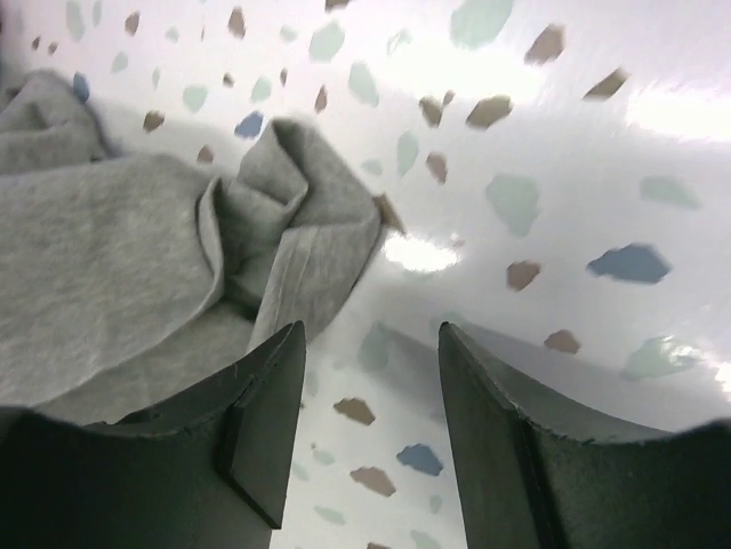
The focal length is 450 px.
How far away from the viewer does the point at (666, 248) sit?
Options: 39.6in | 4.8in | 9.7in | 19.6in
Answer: 4.8in
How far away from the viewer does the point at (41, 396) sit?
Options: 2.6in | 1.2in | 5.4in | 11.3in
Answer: 5.4in
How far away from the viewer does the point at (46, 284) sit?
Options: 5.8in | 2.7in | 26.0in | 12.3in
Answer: 5.8in
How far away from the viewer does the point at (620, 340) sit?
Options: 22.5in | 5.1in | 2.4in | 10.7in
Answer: 5.1in
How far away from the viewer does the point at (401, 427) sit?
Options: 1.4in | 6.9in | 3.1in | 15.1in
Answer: 6.9in
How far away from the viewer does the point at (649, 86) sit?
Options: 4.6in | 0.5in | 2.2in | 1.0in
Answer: 4.6in
